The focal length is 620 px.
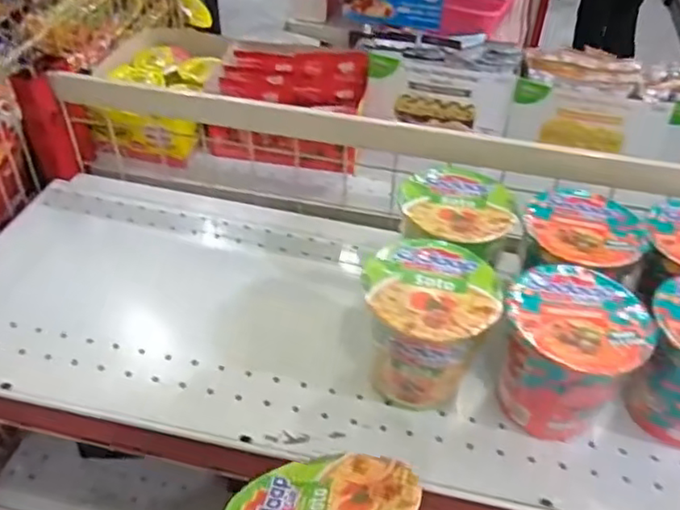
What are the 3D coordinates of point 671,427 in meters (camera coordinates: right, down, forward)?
(0.264, 0.137, 0.479)

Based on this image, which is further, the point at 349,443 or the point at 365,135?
the point at 365,135

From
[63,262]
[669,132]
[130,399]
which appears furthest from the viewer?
[669,132]

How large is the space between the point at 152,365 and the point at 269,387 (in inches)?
4.12

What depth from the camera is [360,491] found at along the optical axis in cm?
34.6

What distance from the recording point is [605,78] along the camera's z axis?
0.695 meters

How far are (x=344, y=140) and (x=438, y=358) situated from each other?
1.223 feet

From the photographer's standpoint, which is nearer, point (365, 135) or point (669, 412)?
point (669, 412)

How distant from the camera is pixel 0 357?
0.553 meters

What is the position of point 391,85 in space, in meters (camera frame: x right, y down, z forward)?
(0.066, -0.216, 0.787)

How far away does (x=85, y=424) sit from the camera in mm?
534

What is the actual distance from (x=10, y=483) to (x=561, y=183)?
2.301 feet

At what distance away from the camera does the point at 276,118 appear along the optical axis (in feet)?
2.460

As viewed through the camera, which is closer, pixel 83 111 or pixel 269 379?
pixel 269 379

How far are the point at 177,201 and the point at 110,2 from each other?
42.4cm

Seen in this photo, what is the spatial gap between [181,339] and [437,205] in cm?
26.2

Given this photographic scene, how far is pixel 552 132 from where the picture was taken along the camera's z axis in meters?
0.740

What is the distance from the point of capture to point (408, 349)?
0.466 meters

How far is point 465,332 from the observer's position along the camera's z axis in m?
0.449

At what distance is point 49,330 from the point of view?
57.9 cm

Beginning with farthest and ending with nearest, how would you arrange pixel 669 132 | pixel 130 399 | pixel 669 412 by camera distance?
pixel 669 132 → pixel 130 399 → pixel 669 412

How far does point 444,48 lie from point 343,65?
0.491 feet

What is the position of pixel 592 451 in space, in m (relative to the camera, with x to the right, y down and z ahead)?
(0.206, 0.160, 0.494)
